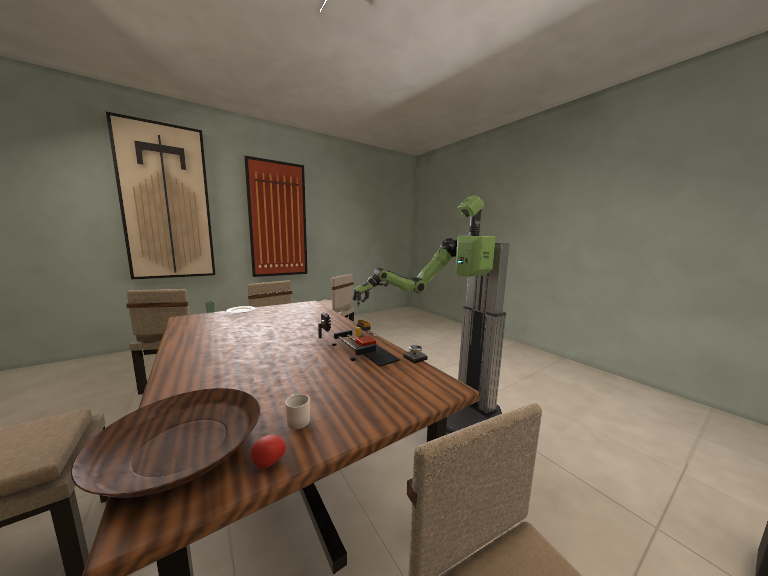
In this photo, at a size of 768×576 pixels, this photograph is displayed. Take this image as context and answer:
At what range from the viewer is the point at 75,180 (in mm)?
2873

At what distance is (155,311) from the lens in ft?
7.67

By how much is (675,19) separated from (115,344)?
6.05 metres

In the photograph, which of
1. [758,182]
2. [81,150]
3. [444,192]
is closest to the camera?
[758,182]

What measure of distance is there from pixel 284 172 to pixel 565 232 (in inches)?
149.44

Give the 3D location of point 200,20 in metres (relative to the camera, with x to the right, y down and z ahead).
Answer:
(-1.376, -2.005, 2.035)

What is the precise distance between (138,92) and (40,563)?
404.8 cm

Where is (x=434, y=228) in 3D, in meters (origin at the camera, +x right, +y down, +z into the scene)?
(0.937, -1.104, 5.036)

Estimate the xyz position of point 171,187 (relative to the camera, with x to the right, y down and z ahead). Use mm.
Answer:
(-2511, -1187, 3207)

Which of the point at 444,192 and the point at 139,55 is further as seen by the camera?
the point at 444,192

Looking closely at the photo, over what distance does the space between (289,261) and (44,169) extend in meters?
2.56

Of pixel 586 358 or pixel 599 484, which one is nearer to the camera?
pixel 599 484

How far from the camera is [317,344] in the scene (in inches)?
64.87

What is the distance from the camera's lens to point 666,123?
249.3 cm

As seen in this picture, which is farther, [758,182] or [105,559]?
[758,182]

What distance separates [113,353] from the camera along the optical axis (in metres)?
3.25

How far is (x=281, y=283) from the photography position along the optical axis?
9.465ft

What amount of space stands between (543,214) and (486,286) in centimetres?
236.1

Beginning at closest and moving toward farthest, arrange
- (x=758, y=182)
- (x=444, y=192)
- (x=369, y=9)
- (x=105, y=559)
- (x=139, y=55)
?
(x=105, y=559), (x=369, y=9), (x=758, y=182), (x=139, y=55), (x=444, y=192)

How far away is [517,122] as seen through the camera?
11.849 ft

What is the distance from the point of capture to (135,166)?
3.03m

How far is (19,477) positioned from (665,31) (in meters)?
4.47

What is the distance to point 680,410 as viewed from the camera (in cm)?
236.0
